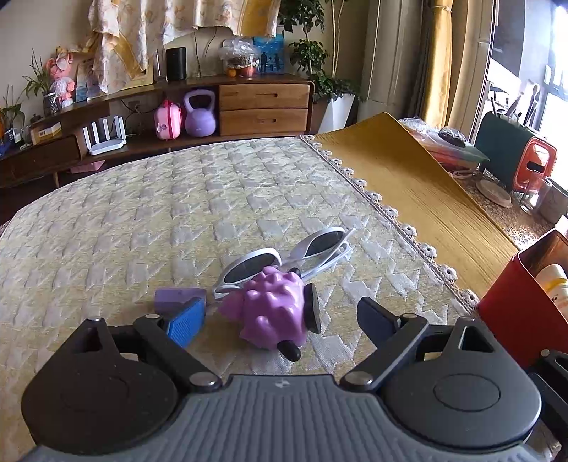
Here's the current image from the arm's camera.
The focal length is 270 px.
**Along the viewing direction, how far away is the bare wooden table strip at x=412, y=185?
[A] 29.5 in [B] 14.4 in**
B

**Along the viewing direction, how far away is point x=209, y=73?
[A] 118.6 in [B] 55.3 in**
B

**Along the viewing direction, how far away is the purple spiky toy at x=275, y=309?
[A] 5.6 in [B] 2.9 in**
A

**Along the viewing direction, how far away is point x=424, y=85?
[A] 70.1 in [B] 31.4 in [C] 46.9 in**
C

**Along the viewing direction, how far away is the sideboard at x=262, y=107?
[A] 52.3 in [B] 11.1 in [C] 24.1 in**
A

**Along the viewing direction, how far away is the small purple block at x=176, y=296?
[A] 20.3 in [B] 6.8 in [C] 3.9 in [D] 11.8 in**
B

